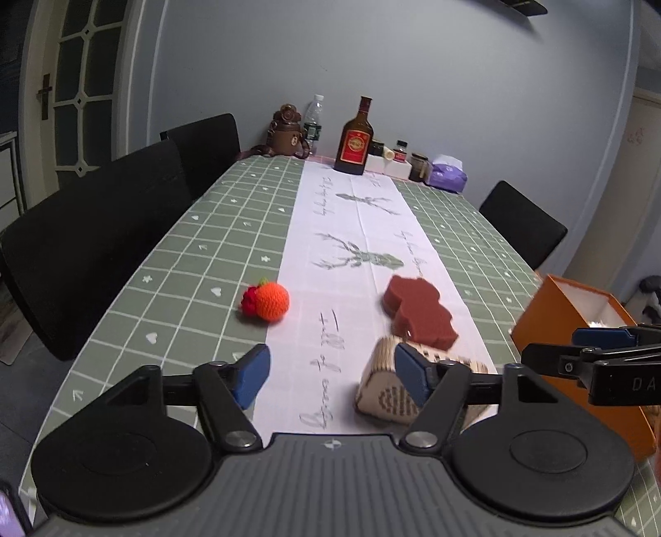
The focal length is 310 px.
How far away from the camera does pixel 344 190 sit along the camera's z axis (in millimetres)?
778

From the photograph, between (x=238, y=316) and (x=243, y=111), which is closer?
(x=238, y=316)

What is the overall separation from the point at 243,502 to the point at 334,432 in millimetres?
229

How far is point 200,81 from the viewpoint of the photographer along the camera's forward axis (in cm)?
86.1

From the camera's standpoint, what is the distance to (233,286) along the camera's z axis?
0.378 meters

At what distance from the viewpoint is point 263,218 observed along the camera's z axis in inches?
21.53

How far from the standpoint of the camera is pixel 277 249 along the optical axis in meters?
0.474

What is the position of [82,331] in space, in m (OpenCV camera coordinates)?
(-0.275, 0.061, 0.250)

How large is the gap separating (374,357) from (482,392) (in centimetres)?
16.4

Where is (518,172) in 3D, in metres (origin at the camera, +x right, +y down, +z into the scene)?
(0.787, -0.439, 1.090)

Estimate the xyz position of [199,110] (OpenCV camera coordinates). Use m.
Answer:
(-0.482, -0.595, 0.922)

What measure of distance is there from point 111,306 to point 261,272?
0.207 meters

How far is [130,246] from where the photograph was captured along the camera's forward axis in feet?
1.184

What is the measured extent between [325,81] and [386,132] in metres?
0.283

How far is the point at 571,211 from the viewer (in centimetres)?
118.6

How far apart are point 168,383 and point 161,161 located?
49.4 centimetres

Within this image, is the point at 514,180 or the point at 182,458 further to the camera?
the point at 514,180

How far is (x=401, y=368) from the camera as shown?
13.1cm

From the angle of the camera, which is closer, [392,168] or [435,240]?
[435,240]

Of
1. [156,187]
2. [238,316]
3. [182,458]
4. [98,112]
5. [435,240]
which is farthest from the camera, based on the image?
[98,112]

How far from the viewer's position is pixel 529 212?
0.782 metres

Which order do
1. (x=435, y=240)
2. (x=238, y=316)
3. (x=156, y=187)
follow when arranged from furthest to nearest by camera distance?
(x=435, y=240) → (x=156, y=187) → (x=238, y=316)

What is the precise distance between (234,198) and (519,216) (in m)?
0.805
